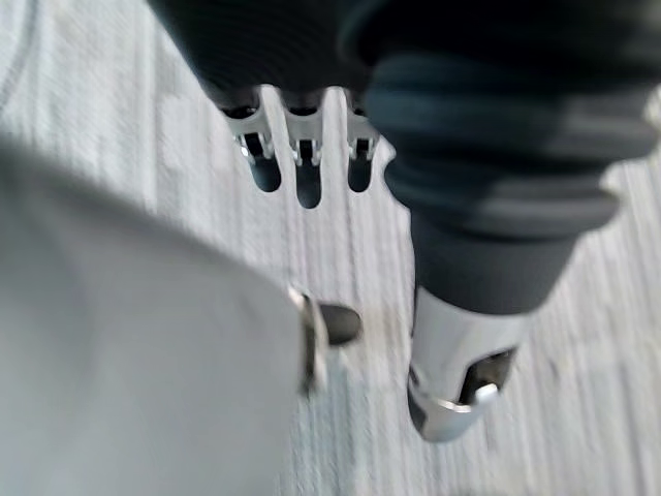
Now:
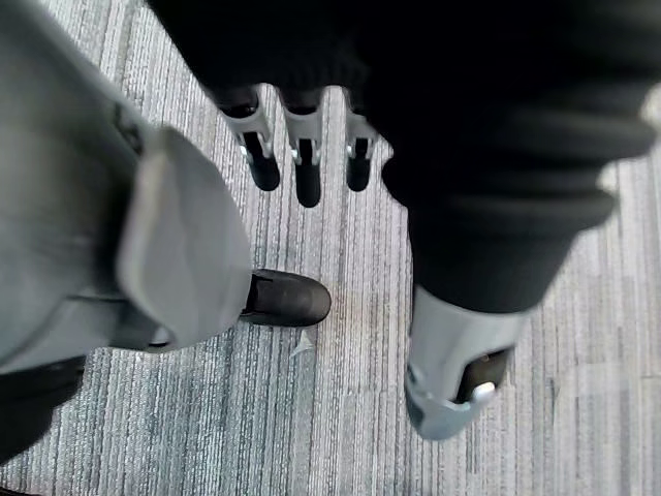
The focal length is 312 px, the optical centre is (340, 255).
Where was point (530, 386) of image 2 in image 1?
[533, 370]
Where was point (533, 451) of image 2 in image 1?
[544, 426]
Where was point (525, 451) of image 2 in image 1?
[537, 427]
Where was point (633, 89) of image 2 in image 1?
on the gripper
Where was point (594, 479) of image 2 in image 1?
[604, 446]
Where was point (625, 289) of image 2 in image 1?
[609, 272]
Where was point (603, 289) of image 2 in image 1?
[589, 275]
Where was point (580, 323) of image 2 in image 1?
[572, 309]
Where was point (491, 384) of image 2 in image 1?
on the gripper
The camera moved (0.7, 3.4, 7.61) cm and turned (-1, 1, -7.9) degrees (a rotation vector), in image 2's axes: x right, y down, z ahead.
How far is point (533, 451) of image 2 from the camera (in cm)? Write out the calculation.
Match in image 1: (544, 426)
Lens distortion: small
Without the rotation = (544, 426) rotated by (1, -1, 7.9) degrees = (510, 443)
Disparity in x = 510 − 533 = -23 px
Pixels from centre = 510 − 340 = 170 px
Depth = (focal length × move right − pixels from centre × move ahead) ÷ disparity = (312 × 0.7 − 170 × 7.61) ÷ (-23) = (218.4 − 1293.7) ÷ (-23) = -1075.3 ÷ (-23) = 46.8 cm
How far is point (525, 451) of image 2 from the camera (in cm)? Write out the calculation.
Match in image 1: (537, 427)
Lens distortion: small
Without the rotation = (537, 427) rotated by (1, -1, 7.9) degrees = (503, 443)
Disparity in x = 503 − 525 = -22 px
Pixels from centre = 503 − 340 = 163 px
Depth = (focal length × move right − pixels from centre × move ahead) ÷ disparity = (312 × 0.7 − 163 × 7.61) ÷ (-22) = (218.4 − 1240.43) ÷ (-22) = -1022.03 ÷ (-22) = 46.5 cm
